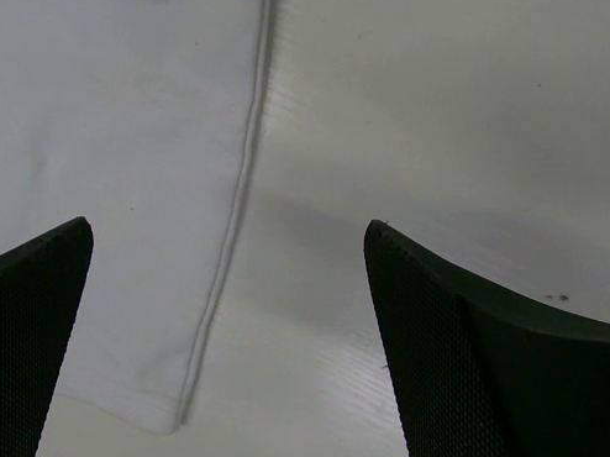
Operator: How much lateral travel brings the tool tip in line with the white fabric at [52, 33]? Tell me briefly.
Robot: My estimate is 9.6 cm to the left.
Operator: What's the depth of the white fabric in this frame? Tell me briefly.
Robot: Its depth is about 25.3 cm.
